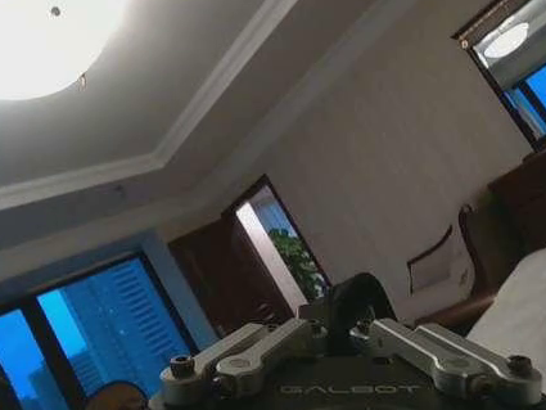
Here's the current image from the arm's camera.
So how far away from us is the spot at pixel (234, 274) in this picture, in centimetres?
Roughly 535.9 centimetres from the viewpoint.
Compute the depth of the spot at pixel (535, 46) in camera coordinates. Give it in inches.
That's 120.7 inches.
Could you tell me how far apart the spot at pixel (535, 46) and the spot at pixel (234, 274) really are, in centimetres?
Close to 354.4 centimetres.
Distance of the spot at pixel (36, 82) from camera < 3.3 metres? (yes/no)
yes
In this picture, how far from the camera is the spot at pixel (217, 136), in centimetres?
That's 454.5 centimetres.
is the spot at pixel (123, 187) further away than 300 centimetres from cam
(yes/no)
yes
